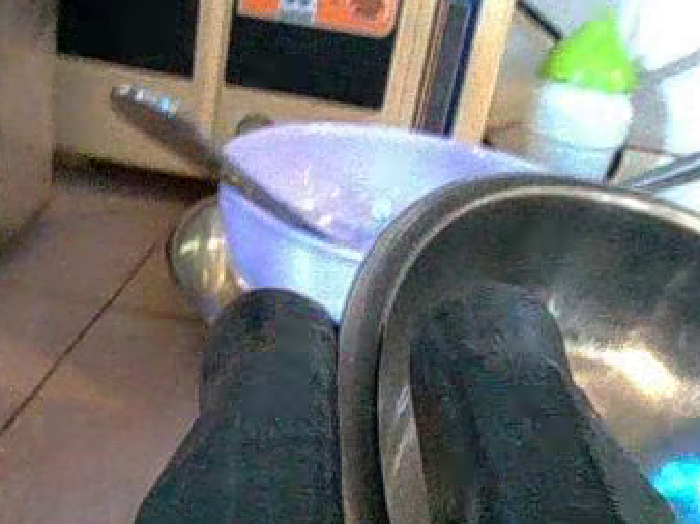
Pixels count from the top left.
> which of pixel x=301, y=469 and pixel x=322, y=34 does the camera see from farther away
Pixel x=322, y=34.
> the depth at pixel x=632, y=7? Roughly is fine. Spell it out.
Fifty-one centimetres.
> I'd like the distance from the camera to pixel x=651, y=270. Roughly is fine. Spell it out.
Eighteen centimetres.
